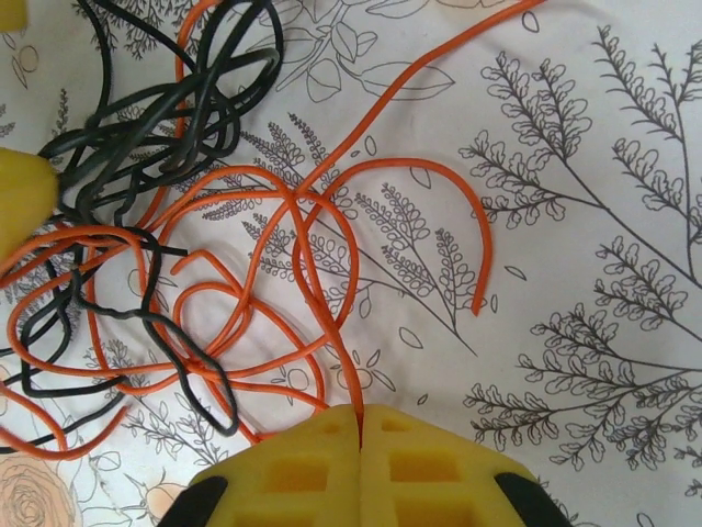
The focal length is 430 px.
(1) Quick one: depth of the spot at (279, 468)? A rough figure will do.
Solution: 71 millimeters
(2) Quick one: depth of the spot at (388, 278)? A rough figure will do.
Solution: 98 millimeters
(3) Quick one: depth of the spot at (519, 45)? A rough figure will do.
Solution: 86 millimeters
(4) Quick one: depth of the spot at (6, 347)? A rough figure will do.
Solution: 134 millimeters
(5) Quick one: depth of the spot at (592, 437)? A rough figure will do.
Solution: 89 millimeters
